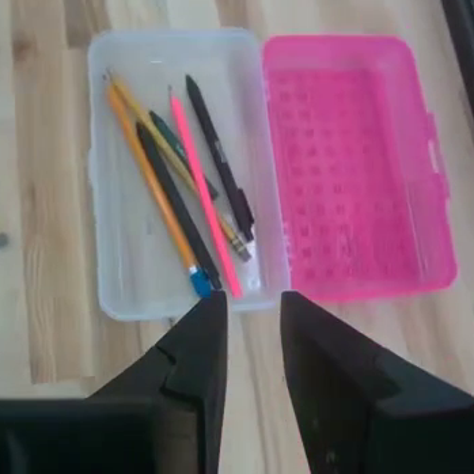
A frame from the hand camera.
(1) Is the target, the orange pencil at <197, 275>, left or right of where the fingers are?
Solution: left
(2) What's the distance from the claw tips to the black pen at <242, 213>?
Solution: 9.2 inches
(3) If I'm looking through this camera, how far away is the orange pencil at <197, 275>?
Solution: 12.8 inches
